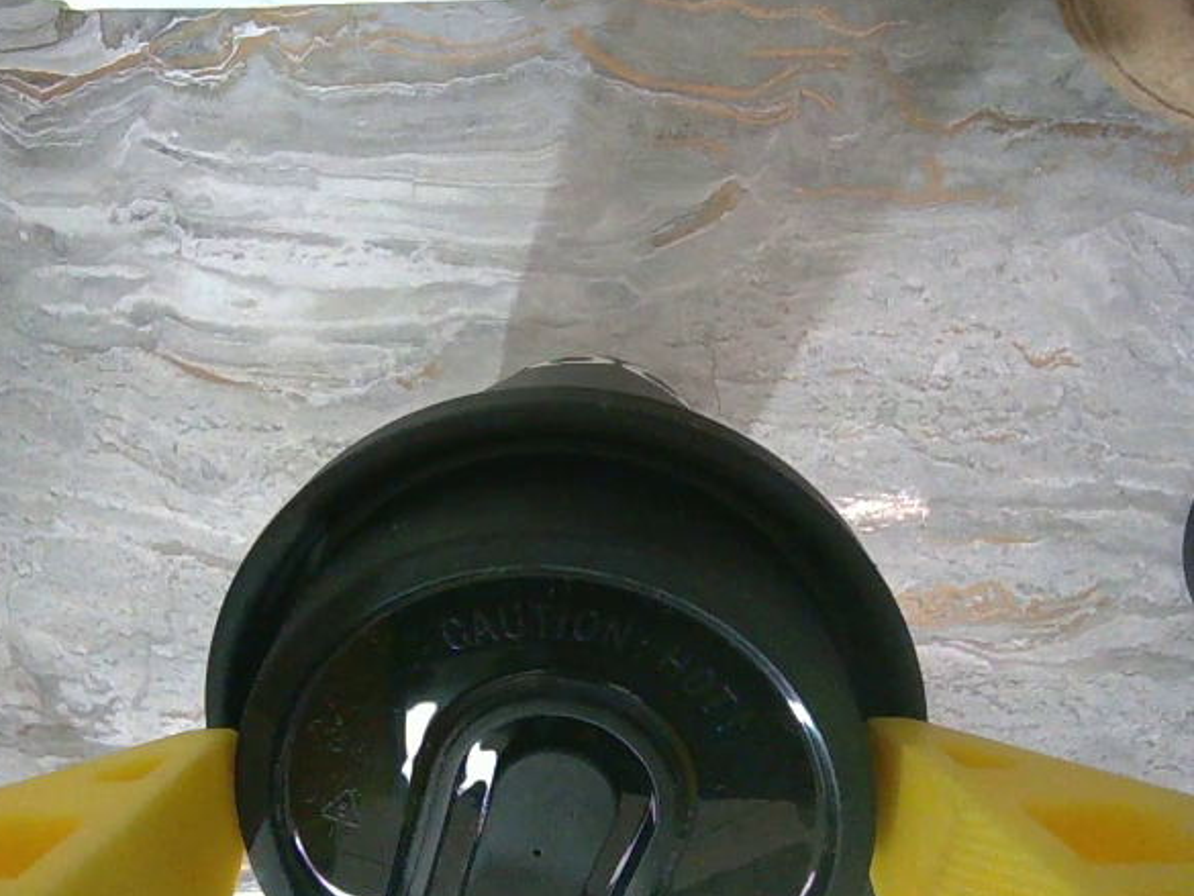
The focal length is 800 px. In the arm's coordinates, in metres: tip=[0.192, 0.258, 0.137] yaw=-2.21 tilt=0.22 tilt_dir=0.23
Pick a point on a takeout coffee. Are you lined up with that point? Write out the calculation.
Takeout coffee: pixel (552, 584)
Spot straight below the gripper: (552, 763)
Error right in the picture: about 0.002 m
Error up in the picture: about 0.028 m
Picture right, in the arm's axes = (cos(yaw), sin(yaw)) = (cos(-2.21), sin(-2.21)) = (-0.597, -0.803)
Picture up, in the arm's axes = (-sin(yaw), cos(yaw)) = (0.803, -0.597)
Move = error right * picture right + error up * picture up = 0.002 * (-0.597, -0.803) + 0.028 * (0.803, -0.597) = (0.021, -0.018) m
Goal = tip + move = (0.192, 0.258) + (0.021, -0.018) = (0.213, 0.240) m
Length of the move = sqrt(0.021^2 + (-0.018)^2) = 0.028 m
Lined up (within 0.02 m)? 0.028 >= 0.02, so no
